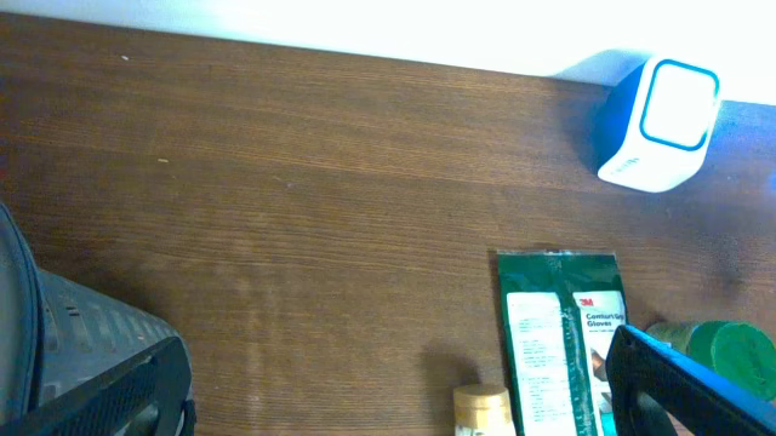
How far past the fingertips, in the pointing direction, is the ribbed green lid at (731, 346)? Roughly 18 cm.
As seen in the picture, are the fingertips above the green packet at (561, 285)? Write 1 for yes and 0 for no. 0.
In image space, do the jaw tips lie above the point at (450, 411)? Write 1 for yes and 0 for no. 1.
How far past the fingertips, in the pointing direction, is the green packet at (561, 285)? Roughly 26 cm.
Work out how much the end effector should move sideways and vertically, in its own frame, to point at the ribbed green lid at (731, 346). Go 29 cm right and 17 cm down.
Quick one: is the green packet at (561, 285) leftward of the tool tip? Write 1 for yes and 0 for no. 0
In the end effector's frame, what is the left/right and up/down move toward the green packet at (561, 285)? Move 18 cm right and 17 cm down.
